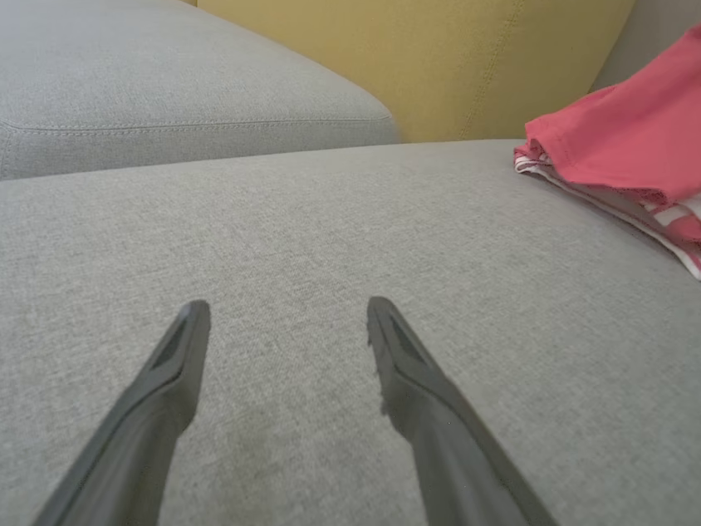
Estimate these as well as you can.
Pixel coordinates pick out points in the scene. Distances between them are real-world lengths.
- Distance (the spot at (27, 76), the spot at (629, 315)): 56.8 centimetres
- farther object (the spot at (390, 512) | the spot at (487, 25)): the spot at (487, 25)
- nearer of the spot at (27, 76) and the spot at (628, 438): the spot at (628, 438)
